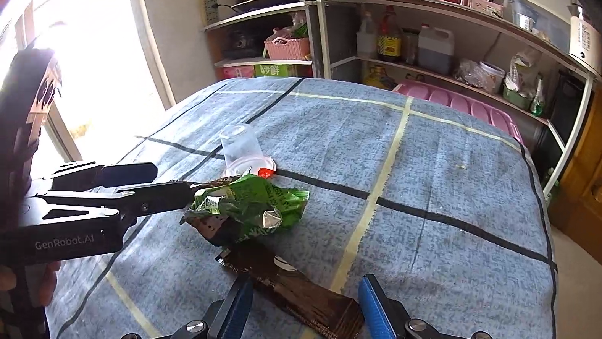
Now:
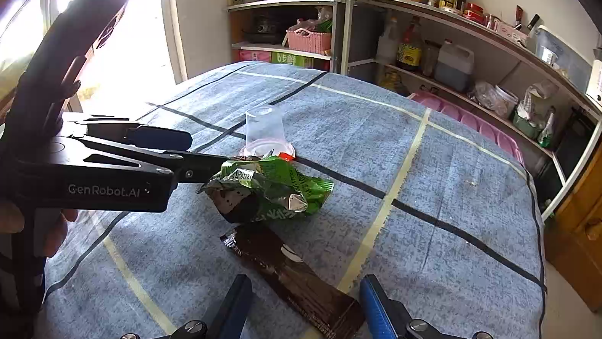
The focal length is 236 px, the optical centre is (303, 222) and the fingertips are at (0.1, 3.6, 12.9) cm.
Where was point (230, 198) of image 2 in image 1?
[211, 223]
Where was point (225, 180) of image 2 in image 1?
[197, 210]
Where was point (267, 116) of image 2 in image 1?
[241, 135]
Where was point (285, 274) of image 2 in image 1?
[280, 284]
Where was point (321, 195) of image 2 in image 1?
[298, 205]
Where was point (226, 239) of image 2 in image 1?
[221, 259]
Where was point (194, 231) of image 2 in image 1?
[185, 257]
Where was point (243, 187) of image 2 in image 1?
[215, 214]
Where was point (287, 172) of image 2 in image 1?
[263, 189]
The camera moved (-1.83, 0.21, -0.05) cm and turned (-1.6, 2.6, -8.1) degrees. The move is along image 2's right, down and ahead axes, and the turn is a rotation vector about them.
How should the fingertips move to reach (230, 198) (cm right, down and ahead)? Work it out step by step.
Same point in image 1: (211, 223)
Lens distortion: too large to triangulate
Depth ≈ 12.4 cm
Right of the camera ≈ -4.0 cm
Down from the camera ≈ -1.3 cm
Offset = (right, down, depth) - fingertips = (-4.0, -1.3, 12.4) - (0.1, 3.6, 12.9) = (-4.1, -4.9, -0.5) cm
Is that point where the fingertips would close? no
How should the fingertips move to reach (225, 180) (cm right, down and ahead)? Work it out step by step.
Same point in image 1: (197, 210)
Lens distortion: too large to triangulate
Depth ≈ 11.7 cm
Right of the camera ≈ -4.1 cm
Down from the camera ≈ -2.1 cm
Offset = (right, down, depth) - fingertips = (-4.1, -2.1, 11.7) - (0.1, 3.6, 12.9) = (-4.2, -5.7, -1.2) cm
Is that point where the fingertips would close? no
